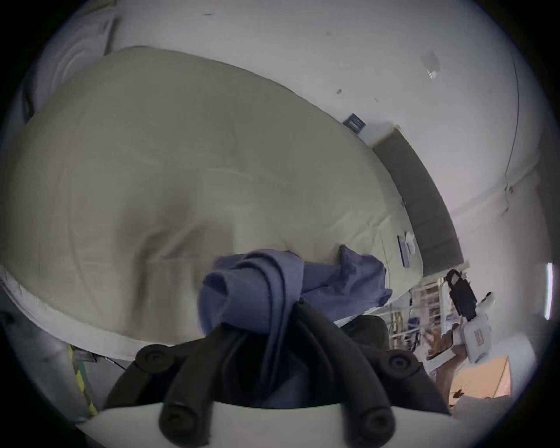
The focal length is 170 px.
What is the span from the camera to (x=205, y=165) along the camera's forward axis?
28.0 centimetres

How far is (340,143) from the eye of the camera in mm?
747

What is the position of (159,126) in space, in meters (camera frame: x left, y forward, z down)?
(0.257, 0.248, -0.210)

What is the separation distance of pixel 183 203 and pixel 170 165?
0.081 m

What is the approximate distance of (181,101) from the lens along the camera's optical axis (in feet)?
0.999

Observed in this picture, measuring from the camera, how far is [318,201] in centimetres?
42.1

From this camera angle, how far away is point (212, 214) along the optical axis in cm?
25.6

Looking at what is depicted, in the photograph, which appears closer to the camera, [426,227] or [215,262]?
[215,262]

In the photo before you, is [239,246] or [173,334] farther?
[239,246]

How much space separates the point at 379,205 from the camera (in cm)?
67.6

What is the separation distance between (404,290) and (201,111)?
97.6cm

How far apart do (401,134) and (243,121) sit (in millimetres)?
1285

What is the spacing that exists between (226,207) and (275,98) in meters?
0.639

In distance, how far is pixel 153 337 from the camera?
139mm

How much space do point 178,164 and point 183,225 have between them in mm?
120

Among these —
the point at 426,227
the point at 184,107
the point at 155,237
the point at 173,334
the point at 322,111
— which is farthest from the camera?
the point at 322,111

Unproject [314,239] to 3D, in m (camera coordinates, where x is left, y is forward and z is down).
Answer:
(-0.076, 0.362, 0.033)

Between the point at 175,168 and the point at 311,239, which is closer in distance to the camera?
the point at 175,168

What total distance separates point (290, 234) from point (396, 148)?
1262 mm

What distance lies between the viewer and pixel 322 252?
0.361 meters

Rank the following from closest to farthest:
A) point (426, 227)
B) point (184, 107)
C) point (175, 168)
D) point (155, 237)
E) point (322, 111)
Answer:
point (155, 237) < point (175, 168) < point (184, 107) < point (426, 227) < point (322, 111)

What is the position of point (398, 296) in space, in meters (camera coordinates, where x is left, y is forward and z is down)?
(-0.480, 0.522, 0.291)

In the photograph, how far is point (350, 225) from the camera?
47.0cm
